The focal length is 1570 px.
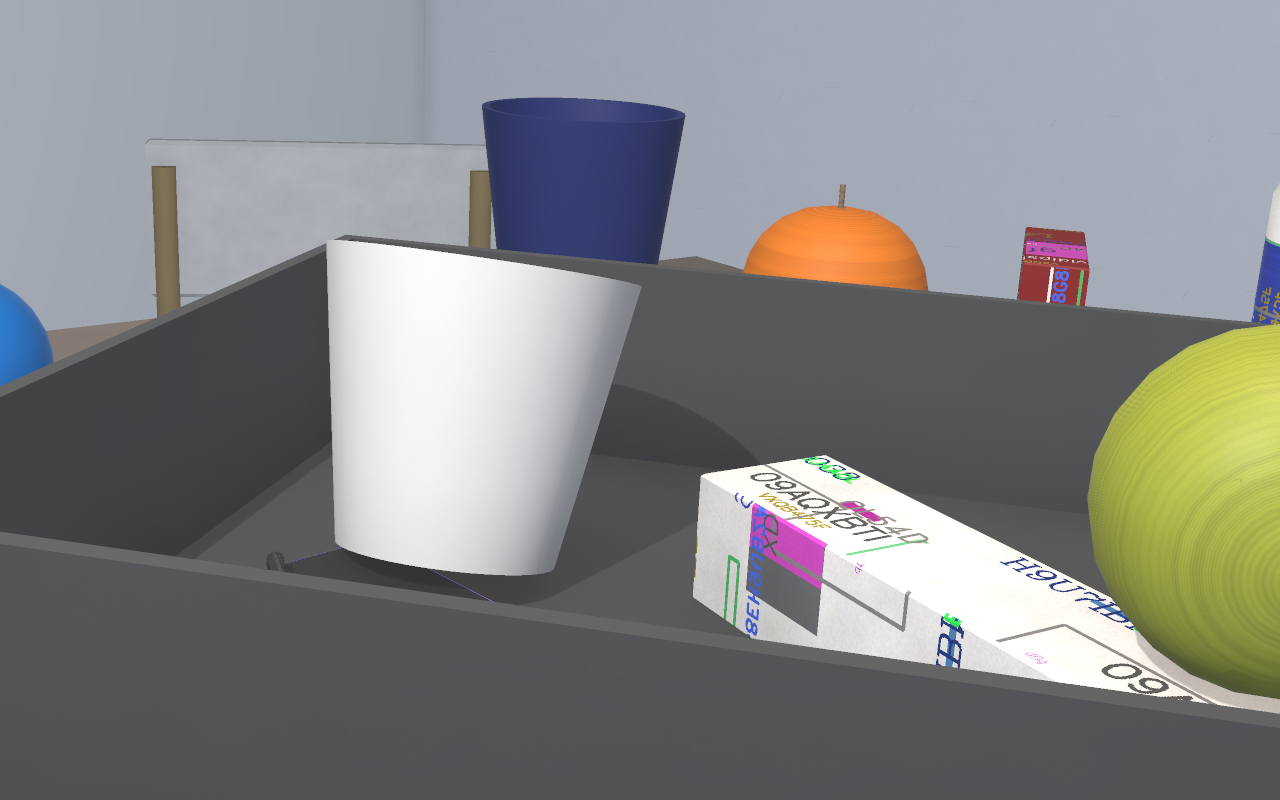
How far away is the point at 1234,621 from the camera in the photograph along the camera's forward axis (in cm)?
30.2

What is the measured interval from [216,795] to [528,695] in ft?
0.221

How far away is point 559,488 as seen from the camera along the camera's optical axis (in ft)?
1.449

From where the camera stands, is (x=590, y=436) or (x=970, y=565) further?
(x=590, y=436)

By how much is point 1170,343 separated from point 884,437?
10.1cm

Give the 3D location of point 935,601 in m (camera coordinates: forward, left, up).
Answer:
(0.369, -0.069, -0.047)

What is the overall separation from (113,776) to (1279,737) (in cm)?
20.8

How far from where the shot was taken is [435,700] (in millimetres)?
279

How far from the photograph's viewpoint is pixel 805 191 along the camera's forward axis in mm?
4165

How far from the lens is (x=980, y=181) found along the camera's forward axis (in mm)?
3913

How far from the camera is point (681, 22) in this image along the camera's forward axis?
4.242 m

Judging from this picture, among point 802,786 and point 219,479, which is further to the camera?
point 219,479

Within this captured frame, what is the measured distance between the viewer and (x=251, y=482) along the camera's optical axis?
51.6 centimetres

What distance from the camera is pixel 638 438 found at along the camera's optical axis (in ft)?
1.884

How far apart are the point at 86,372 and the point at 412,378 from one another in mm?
84

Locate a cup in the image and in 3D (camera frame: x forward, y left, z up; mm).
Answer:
(464, 403), at (420, 47, -1)

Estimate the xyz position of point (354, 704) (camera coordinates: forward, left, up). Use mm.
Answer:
(283, 51, -55)

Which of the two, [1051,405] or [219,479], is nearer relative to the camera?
[219,479]
